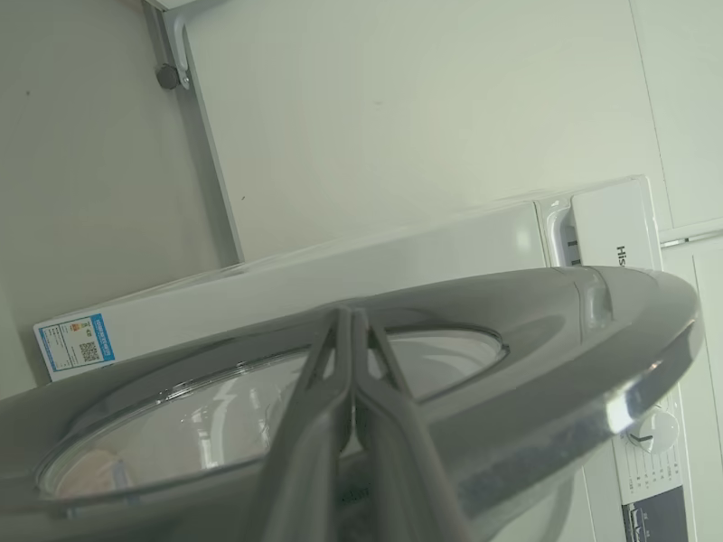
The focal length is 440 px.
From the viewpoint of this photo, the machine at (397,262) is eighteen inches away.
The photo places the spot at (5,112) at a depth of twenty-four inches.
The spot at (499,154) is at a depth of thirty-one inches.
Looking through the camera, the spot at (0,307) is about twenty-one inches away.
The spot at (450,101) sits thirty-one inches from the camera.
Measured from the camera, the spot at (246,54) is thirty-three inches away.
From the camera's viewpoint, the farther of the spot at (652,114) and the spot at (201,79) is the spot at (201,79).
